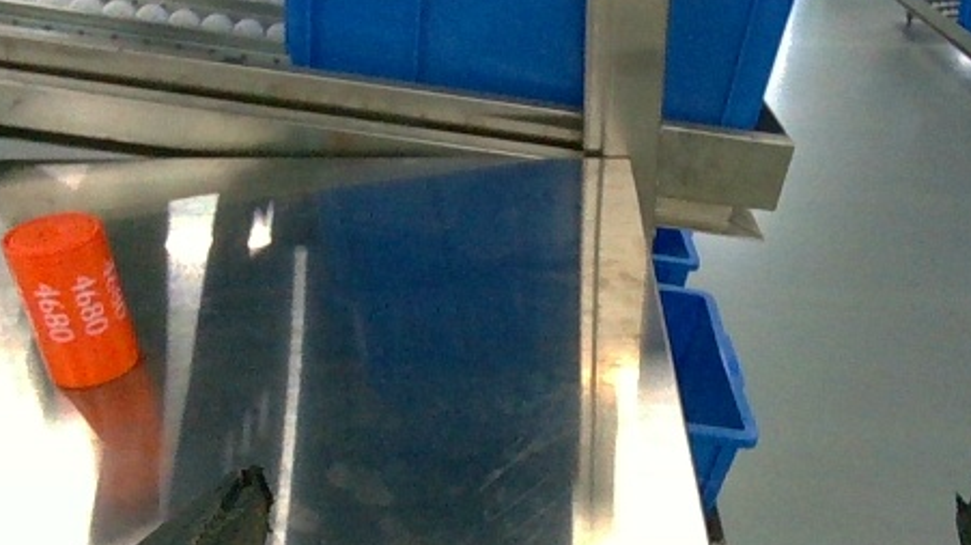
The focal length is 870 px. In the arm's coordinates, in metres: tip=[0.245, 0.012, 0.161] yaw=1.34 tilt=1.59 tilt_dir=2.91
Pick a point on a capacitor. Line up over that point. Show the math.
Capacitor: at (74, 298)
Where the gripper would land: below the image
Offset right in the image ~ -0.244 m
Offset up in the image ~ 0.299 m
Image right, in the arm's axes = (cos(yaw), sin(yaw)) = (cos(1.34), sin(1.34)) = (0.229, 0.973)
Image up, in the arm's axes = (-sin(yaw), cos(yaw)) = (-0.973, 0.229)
Move = offset right * image right + offset up * image up = -0.244 * (0.229, 0.973) + 0.299 * (-0.973, 0.229) = (-0.347, -0.169) m
Target = tip + move = (0.245, 0.012) + (-0.347, -0.169) = (-0.102, -0.157) m
Distance to move = sqrt((-0.347)**2 + (-0.169)**2) = 0.386 m
Lined up already (within 0.02 m)? 0.386 >= 0.02, so no
